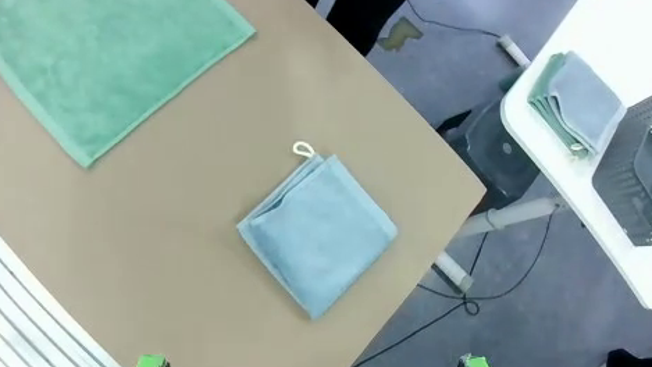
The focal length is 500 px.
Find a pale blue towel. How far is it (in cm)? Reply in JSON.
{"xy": [317, 231], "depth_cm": 71.1}
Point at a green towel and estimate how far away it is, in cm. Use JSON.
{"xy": [98, 36], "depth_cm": 68.1}
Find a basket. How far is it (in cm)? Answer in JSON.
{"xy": [651, 171], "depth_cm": 99.7}
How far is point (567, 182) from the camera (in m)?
0.905
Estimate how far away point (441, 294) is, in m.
1.755
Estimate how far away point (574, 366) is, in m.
1.893
